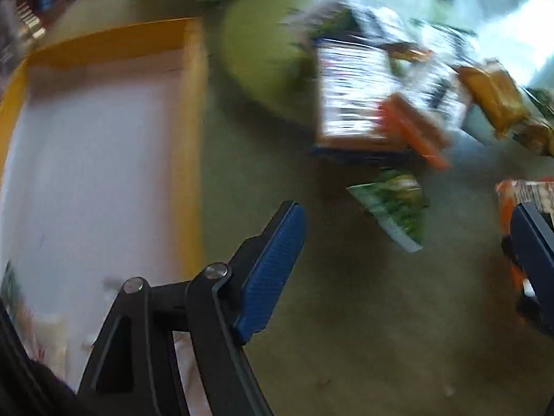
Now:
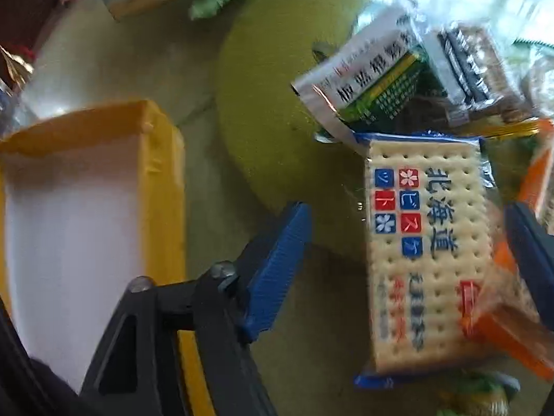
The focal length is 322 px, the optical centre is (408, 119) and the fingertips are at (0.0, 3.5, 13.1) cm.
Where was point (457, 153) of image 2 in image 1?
[370, 50]
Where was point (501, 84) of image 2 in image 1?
[402, 33]
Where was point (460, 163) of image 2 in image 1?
[372, 55]
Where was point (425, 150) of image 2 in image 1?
[352, 47]
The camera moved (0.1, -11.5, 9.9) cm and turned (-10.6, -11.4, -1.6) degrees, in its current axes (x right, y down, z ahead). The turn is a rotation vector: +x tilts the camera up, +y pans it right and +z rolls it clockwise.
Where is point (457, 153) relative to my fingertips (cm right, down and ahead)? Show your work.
In image 1: (370, 50)
Lens distortion: small
With the camera's turn undone = (370, 50) rotated by (10.6, 11.4, 1.6) degrees = (437, -16)
Shift in y = -16 - 153 = -169 px
Pixels from centre = -16 - 119 = -135 px
Depth = (focal length · move down - pixels from centre · move ahead) / shift = (322 · (-11.5) - (-135) · 9.9) / (-169) = (-3703 - (-1336.5)) / (-169) = -2366.5 / (-169) = 14.0 cm
Right of the camera = (x - centre x) · depth / focal length = (457 - 408) · 14.0 / 322 = 2.1 cm
Down from the camera = (y - centre y) · depth / focal length = (153 - 119) · 14.0 / 322 = 1.5 cm
From the fingertips = (right, down, depth) - fingertips = (2.1, 1.5, 14.0) - (0.0, 3.5, 13.1) = (2.1, -2.0, 0.9) cm
Would the fingertips close on that exact spot? maybe
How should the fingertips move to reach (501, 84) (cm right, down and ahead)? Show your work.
In image 1: (402, 33)
Lens distortion: small
With the camera's turn undone = (402, 33) rotated by (10.6, 11.4, 1.6) degrees = (472, -37)
Shift in y = -37 - 84 = -121 px
Pixels from centre = -37 - 119 = -156 px
Depth = (focal length · move down - pixels from centre · move ahead) / shift = (322 · (-11.5) - (-156) · 9.9) / (-121) = (-3703 - (-1544.4)) / (-121) = -2158.6 / (-121) = 17.8 cm
Right of the camera ≈ 5.4 cm
Down from the camera ≈ -2.0 cm
From the fingertips = (right, down, depth) - fingertips = (5.4, -2.0, 17.8) - (0.0, 3.5, 13.1) = (5.4, -5.5, 4.7) cm
Would the fingertips close on that exact spot? no
